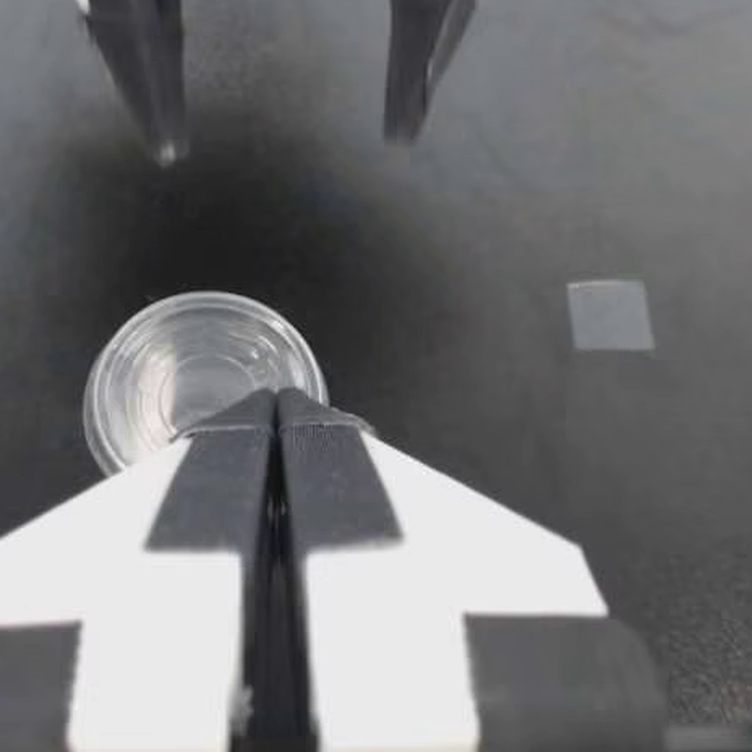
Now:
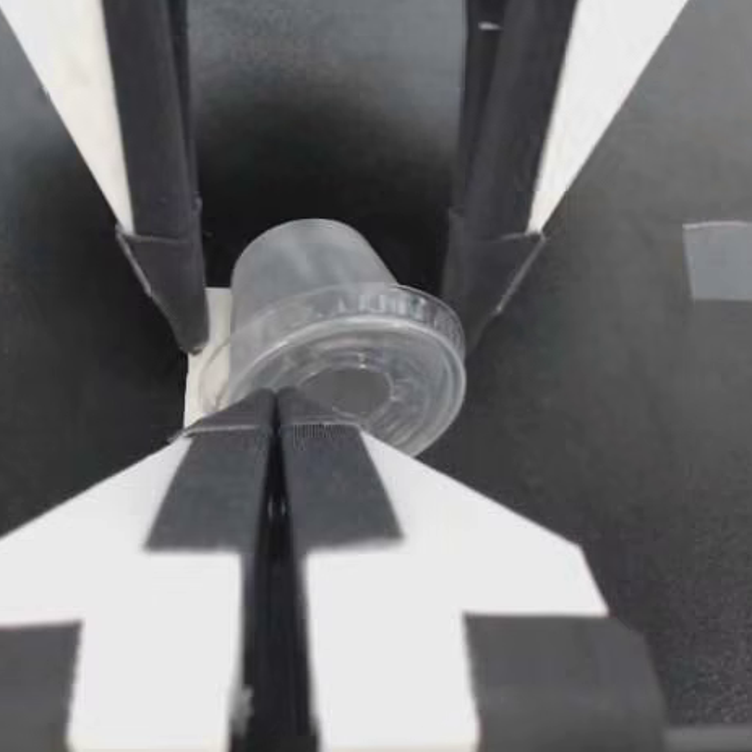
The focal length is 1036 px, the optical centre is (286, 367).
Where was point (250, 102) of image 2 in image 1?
[188, 185]
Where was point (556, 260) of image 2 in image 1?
[454, 318]
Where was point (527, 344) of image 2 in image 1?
[432, 391]
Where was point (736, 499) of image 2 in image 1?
[615, 523]
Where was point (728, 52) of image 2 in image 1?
[606, 135]
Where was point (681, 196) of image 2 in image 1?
[566, 261]
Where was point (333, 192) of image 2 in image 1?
[261, 261]
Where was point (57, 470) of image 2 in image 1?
[18, 508]
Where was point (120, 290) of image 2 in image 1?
[74, 350]
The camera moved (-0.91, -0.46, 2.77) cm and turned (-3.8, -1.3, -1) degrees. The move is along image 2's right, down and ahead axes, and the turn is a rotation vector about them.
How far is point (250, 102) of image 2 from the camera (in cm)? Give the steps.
In image 1: (188, 185)
Lens distortion: small
With the camera's turn undone = (188, 185) rotated by (3.8, 1.3, 1) degrees = (214, 112)
Parallax in x = 214 - 250 = -36 px
Pixels from centre = 214 - 286 = -72 px
Depth = (focal length * move right - pixels from centre * move ahead) / parallax = (1036 * (-0.91) - (-72) * 2.77) / (-36) = (-942.76 - (-199.44)) / (-36) = -743.32 / (-36) = 20.6 cm
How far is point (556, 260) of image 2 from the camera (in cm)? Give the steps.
In image 1: (454, 318)
Lens distortion: small
With the camera's turn undone = (454, 318) rotated by (3.8, 1.3, 1) degrees = (481, 252)
Parallax in x = 481 - 556 = -75 px
Pixels from centre = 481 - 286 = 195 px
Depth = (focal length * move right - pixels from centre * move ahead) / parallax = (1036 * (-0.91) - 195 * 2.77) / (-75) = (-942.76 - 540.15) / (-75) = -1482.91 / (-75) = 19.8 cm
